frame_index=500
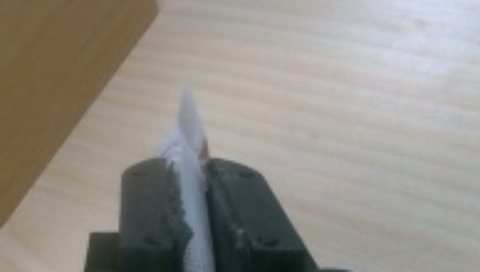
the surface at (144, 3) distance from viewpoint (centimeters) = 23.7
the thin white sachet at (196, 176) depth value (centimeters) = 10.4
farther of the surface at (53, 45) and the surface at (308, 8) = surface at (308, 8)
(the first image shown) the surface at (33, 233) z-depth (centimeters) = 18.0
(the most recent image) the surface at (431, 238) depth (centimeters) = 17.0
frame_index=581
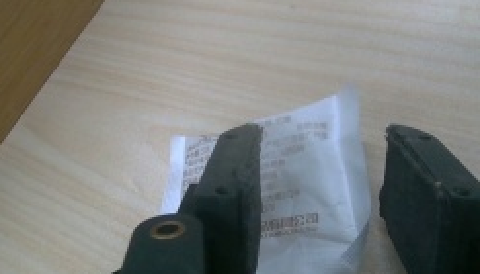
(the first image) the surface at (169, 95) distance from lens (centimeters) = 21.8
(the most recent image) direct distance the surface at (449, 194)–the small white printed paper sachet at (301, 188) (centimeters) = 4.7
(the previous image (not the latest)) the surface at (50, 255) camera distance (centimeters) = 17.4
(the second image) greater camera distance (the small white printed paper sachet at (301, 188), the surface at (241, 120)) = surface at (241, 120)
